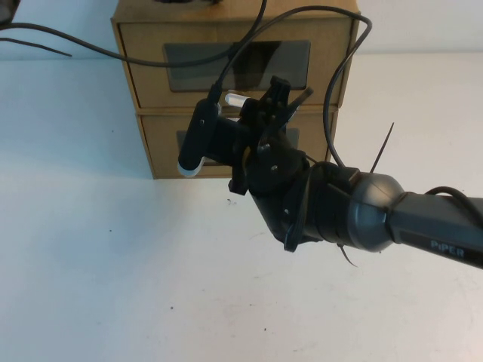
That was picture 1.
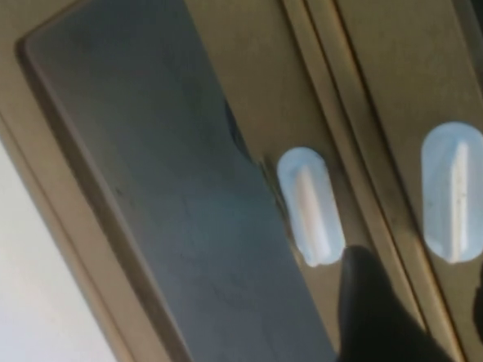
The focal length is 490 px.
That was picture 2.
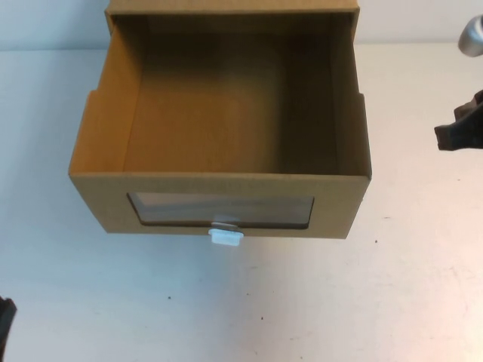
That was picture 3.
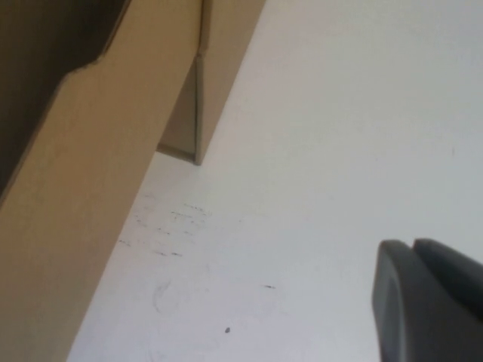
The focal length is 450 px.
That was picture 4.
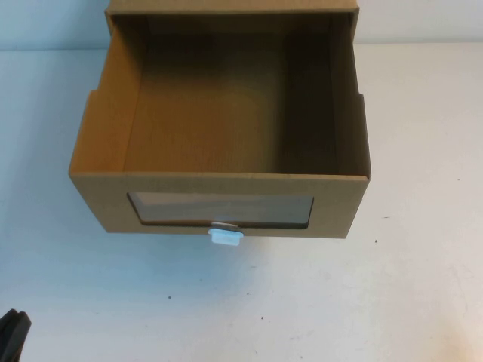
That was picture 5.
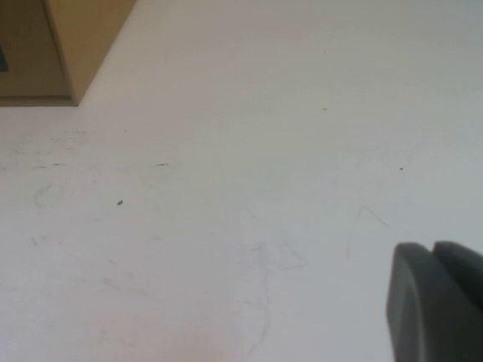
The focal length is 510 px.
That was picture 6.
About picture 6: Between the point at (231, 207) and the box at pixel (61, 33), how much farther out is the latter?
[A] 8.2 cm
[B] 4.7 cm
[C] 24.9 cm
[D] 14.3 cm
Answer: A
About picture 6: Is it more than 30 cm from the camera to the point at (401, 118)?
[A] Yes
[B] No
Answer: A
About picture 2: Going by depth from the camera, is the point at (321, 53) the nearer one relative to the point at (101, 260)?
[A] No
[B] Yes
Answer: B
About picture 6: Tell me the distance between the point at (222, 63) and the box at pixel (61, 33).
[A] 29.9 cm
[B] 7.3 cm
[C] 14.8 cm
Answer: C
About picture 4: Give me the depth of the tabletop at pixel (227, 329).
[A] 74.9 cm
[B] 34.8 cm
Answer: B
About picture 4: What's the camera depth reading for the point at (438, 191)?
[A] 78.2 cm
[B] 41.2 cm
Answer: B
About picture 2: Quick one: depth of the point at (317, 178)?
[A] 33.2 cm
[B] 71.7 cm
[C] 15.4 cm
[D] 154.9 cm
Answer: C
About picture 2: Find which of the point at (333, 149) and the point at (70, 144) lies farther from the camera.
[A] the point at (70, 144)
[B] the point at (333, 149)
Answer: A
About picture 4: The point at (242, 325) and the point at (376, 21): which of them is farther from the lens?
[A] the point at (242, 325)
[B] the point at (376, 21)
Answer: B
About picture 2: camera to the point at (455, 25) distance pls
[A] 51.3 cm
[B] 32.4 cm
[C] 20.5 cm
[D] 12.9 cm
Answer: D
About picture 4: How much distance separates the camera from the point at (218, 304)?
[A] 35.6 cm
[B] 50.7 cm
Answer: A
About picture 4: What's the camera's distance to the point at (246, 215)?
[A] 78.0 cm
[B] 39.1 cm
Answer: B
